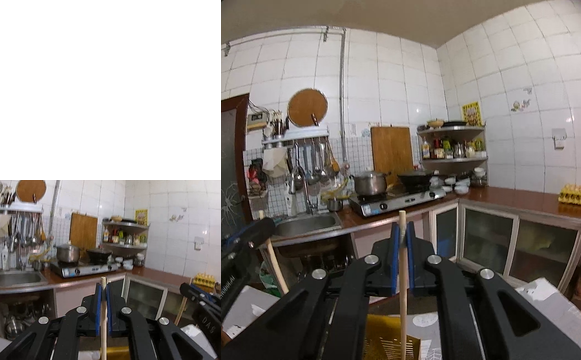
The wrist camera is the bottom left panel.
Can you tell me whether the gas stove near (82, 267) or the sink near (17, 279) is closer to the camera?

the sink

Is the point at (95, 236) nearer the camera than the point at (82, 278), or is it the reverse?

the point at (82, 278)

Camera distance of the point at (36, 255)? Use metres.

1.15 m

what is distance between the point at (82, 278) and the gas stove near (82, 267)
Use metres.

0.13 m

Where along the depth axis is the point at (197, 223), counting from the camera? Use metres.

1.28 m

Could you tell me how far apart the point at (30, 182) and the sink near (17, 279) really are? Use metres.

1.05 m

